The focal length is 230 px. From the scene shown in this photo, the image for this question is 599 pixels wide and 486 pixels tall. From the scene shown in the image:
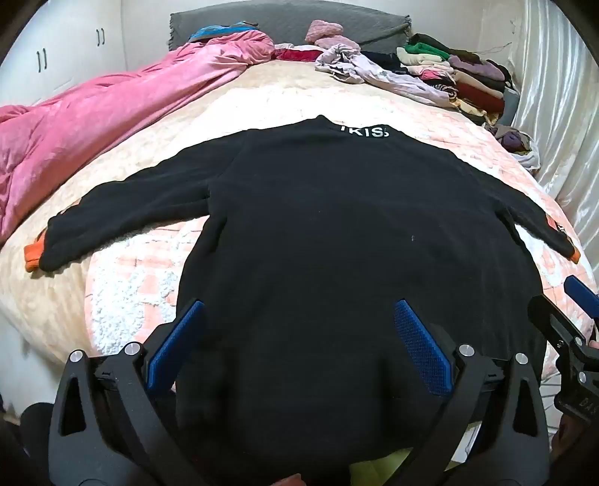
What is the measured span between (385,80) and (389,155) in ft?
2.462

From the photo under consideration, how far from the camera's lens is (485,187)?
0.295 meters

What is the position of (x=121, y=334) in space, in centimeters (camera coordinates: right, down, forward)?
(-15.6, 8.5, 14.4)

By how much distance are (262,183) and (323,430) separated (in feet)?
0.764

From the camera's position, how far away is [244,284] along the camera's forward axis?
0.554 ft

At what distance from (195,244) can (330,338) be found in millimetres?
127

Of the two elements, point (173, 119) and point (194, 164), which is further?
point (173, 119)

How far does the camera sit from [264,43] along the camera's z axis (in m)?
1.154

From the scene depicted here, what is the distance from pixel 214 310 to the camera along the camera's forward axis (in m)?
0.152

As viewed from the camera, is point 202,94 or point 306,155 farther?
point 202,94

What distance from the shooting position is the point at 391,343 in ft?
0.486

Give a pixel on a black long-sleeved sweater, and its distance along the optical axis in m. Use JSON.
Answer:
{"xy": [318, 224], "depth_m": 0.214}

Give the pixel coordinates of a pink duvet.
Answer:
[105, 123]

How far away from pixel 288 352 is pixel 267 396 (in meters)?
0.035

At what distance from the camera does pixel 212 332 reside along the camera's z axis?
0.471ft

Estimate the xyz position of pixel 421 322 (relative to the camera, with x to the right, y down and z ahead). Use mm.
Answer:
(53, 37, 85)

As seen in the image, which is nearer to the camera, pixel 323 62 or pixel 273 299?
pixel 273 299

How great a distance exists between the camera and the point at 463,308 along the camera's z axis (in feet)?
0.535

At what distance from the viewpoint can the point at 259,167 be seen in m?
0.262

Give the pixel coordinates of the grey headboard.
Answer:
(281,22)
